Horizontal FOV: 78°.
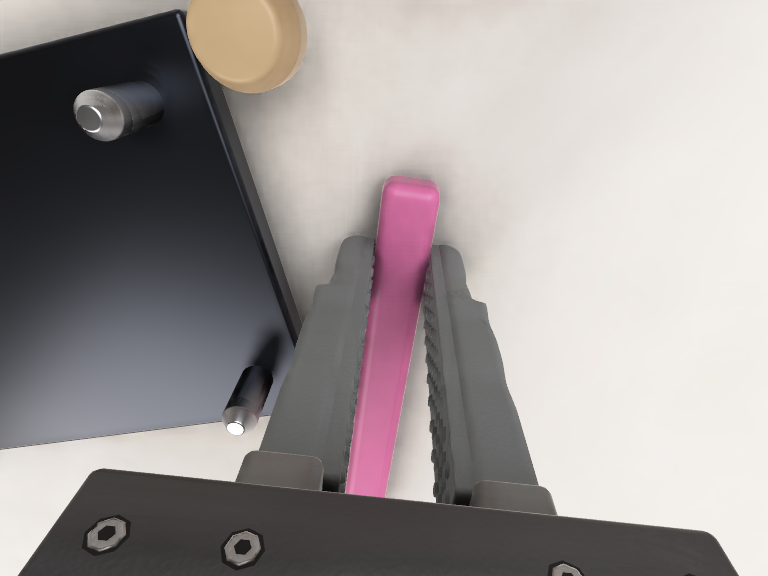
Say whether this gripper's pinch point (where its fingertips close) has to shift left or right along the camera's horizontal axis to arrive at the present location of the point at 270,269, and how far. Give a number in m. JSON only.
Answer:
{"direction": "left", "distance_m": 0.043}

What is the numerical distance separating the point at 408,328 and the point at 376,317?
0.012 metres

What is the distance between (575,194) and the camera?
0.506ft

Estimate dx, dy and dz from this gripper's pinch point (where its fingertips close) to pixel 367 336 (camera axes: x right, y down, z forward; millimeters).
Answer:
(-11, 26, 1)

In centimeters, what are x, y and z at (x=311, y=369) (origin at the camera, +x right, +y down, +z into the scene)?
(-1.5, 1.7, 9.8)

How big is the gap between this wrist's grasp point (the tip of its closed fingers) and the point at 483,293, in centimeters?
3.3

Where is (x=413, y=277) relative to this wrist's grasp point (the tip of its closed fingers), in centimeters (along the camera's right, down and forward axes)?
(0.4, 0.6, -1.3)

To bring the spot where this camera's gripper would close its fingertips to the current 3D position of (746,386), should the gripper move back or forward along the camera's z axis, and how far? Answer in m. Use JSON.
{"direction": "forward", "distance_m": 0.019}

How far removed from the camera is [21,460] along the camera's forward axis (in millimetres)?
228

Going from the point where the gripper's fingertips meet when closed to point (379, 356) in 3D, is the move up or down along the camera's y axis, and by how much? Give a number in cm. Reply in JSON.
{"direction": "down", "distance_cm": 3.4}

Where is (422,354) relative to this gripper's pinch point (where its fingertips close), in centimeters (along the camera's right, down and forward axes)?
(1.0, 3.5, 1.9)

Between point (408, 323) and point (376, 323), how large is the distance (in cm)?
1.1

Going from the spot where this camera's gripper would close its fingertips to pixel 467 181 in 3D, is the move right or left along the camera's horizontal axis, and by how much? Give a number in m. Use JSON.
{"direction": "right", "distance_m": 0.021}

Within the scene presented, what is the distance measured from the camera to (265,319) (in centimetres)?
16.8

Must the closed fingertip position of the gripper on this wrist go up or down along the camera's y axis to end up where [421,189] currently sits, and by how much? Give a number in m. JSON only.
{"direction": "up", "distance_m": 0.020}

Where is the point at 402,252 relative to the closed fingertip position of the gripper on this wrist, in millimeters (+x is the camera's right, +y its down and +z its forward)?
(0, -2, -17)

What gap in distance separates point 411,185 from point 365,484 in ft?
0.427

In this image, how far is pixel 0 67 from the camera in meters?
0.132

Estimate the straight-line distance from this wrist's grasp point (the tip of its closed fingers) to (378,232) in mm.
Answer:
20

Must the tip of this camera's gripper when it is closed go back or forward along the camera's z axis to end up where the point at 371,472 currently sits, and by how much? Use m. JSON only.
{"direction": "forward", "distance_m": 0.032}
